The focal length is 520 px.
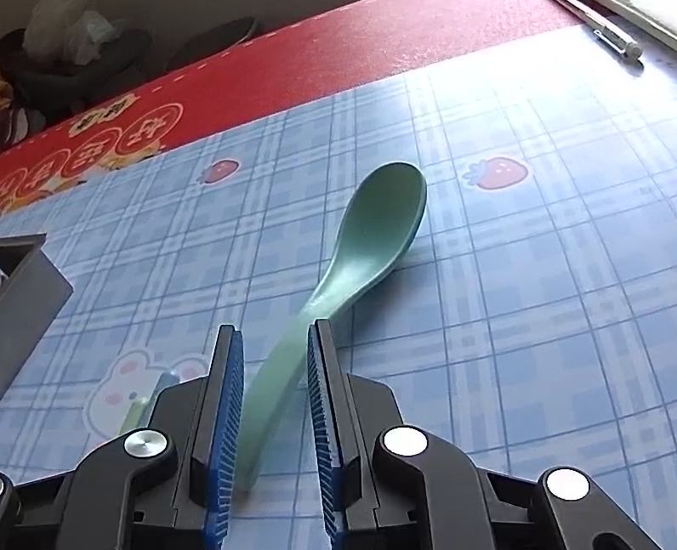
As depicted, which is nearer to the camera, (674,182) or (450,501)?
(450,501)

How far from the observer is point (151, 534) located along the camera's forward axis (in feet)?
0.215

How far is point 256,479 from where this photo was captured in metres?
0.169

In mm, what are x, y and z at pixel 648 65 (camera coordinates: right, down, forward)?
(181, -111, 245)

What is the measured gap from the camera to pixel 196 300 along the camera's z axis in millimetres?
249

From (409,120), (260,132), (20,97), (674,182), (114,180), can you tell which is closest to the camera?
(674,182)

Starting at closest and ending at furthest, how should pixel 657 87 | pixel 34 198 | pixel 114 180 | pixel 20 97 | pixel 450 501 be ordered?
pixel 450 501 → pixel 657 87 → pixel 114 180 → pixel 34 198 → pixel 20 97

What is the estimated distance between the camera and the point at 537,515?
0.069m

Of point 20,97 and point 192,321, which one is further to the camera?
point 20,97

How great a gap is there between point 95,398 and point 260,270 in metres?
0.100

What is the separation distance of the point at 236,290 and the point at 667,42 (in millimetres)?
281

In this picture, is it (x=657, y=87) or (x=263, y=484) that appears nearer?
(x=263, y=484)

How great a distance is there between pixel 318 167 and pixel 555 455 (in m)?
0.205

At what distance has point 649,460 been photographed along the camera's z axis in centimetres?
12.6

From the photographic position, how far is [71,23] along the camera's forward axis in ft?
3.157

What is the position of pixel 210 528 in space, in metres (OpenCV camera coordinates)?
(-0.017, 0.037, 0.068)

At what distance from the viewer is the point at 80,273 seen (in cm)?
30.7

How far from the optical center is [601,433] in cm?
13.9

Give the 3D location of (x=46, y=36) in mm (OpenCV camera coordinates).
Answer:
(-650, -530, 961)

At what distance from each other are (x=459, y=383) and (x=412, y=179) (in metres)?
0.092

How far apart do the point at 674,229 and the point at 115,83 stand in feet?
4.030

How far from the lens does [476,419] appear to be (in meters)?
0.159

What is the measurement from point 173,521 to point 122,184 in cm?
35.8
